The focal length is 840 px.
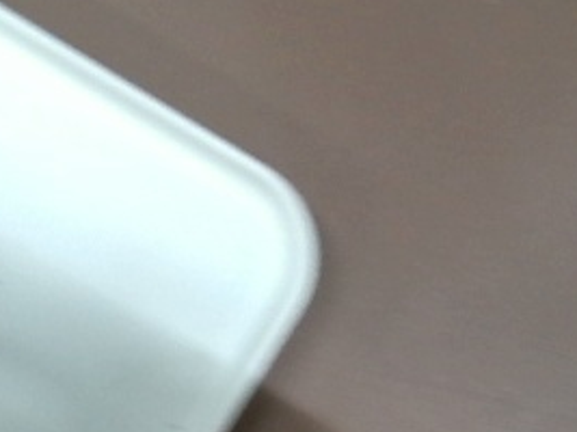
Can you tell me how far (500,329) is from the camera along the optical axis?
0.272 metres

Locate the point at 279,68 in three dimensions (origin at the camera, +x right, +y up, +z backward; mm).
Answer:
(-3, 48, -286)

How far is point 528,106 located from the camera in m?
0.287

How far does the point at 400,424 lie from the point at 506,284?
0.058 m

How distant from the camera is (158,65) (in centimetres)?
28.5

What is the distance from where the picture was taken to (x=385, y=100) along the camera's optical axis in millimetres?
286

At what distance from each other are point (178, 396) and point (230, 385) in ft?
0.056

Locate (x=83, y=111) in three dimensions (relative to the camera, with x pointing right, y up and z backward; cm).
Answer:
(-6.7, 3.3, -27.8)

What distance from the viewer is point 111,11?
28.8 centimetres

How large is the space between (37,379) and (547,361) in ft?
0.542

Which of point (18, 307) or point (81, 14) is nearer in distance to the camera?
point (18, 307)

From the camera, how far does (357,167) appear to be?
0.281 meters

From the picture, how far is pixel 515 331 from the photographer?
0.272m

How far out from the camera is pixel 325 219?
0.910 feet

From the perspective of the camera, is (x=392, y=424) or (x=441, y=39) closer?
(x=392, y=424)

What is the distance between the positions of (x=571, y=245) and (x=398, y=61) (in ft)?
0.273

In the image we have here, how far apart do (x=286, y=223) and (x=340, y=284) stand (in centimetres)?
2.7

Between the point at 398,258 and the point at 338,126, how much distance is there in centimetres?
4.8

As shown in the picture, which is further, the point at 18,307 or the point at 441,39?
the point at 441,39

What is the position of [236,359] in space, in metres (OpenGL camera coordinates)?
(-0.017, -0.046, -0.264)

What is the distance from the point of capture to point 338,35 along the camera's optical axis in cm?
28.9
